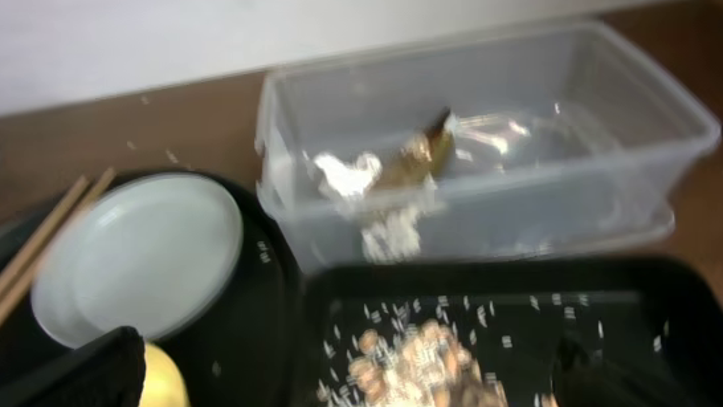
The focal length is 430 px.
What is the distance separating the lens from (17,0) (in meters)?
0.503

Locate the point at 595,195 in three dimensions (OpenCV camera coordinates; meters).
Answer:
(0.169, -0.006, 0.316)

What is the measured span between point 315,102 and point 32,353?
32.4cm

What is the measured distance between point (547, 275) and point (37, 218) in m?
0.482

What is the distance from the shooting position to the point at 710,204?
1.216 feet

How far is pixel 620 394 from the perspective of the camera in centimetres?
7.4

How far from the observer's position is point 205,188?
420 millimetres

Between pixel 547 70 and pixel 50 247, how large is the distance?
51.5 cm

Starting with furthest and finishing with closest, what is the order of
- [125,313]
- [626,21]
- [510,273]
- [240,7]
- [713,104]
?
1. [626,21]
2. [240,7]
3. [713,104]
4. [125,313]
5. [510,273]

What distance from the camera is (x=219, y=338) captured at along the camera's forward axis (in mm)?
329

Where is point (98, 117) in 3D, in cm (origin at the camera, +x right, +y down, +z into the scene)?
(-36.4, -11.9, 57.4)

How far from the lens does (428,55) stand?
412 millimetres

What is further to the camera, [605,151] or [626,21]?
[626,21]

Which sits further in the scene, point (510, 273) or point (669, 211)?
point (669, 211)

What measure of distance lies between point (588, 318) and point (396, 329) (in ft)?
0.442

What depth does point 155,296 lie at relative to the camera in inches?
14.06

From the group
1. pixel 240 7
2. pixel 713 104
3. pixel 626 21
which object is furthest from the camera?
pixel 626 21

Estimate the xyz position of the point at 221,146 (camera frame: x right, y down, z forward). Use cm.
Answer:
(-16.6, -6.7, 50.1)

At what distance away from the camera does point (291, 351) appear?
29.9 centimetres

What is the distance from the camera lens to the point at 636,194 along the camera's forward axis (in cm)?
32.2

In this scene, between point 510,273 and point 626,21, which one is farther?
point 626,21

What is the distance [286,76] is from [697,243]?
0.369 meters

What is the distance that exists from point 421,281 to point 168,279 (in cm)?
21.7
